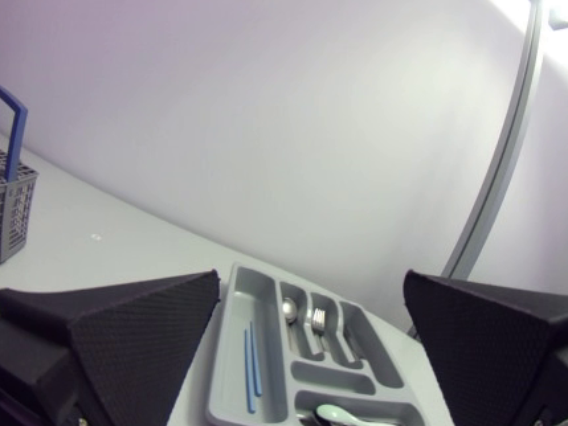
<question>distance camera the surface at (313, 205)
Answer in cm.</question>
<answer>82.9 centimetres</answer>
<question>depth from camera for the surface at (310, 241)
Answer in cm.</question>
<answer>85.0 centimetres</answer>
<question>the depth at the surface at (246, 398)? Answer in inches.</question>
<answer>12.0 inches</answer>
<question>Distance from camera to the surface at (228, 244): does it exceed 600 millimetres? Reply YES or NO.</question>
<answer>YES</answer>
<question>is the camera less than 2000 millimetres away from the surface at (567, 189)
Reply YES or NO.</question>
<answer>YES</answer>
